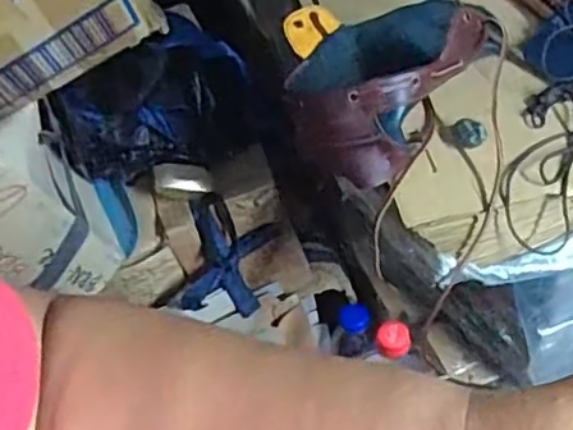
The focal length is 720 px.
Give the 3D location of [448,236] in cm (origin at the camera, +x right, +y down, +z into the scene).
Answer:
(12.0, 1.6, 52.6)

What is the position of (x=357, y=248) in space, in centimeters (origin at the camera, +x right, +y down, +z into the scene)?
(8.1, 3.8, 81.3)

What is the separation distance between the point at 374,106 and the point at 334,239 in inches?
12.75

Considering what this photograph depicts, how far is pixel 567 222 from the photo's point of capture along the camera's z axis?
1.761 feet

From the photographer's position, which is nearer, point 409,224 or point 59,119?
point 409,224

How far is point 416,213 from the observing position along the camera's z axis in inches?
20.86

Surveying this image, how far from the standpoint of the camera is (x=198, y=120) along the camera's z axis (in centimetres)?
71.1

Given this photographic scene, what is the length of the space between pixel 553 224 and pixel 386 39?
0.836 feet

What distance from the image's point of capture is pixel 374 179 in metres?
0.545

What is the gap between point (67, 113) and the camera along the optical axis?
625 millimetres

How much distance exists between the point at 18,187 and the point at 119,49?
12.9cm

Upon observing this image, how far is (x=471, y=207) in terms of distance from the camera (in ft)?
1.713

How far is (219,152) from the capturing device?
2.396 ft

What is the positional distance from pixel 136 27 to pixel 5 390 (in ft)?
1.210

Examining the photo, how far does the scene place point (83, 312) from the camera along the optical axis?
31.9 cm

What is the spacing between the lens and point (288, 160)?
2.503 ft

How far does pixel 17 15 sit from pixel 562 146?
1.301 ft

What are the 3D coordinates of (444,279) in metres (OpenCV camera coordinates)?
(0.119, 0.049, 0.531)
